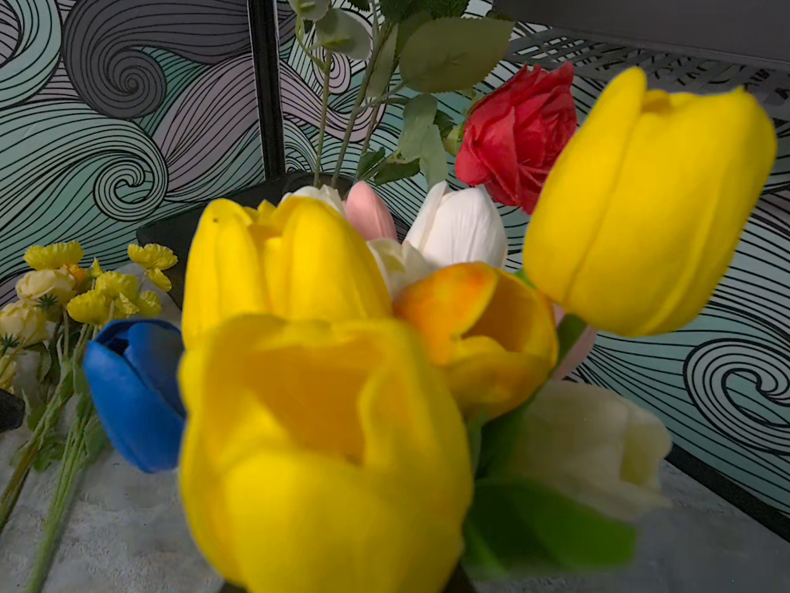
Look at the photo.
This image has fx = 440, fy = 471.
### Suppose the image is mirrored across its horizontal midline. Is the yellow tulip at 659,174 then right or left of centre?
right

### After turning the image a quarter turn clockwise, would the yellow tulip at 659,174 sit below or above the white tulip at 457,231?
below

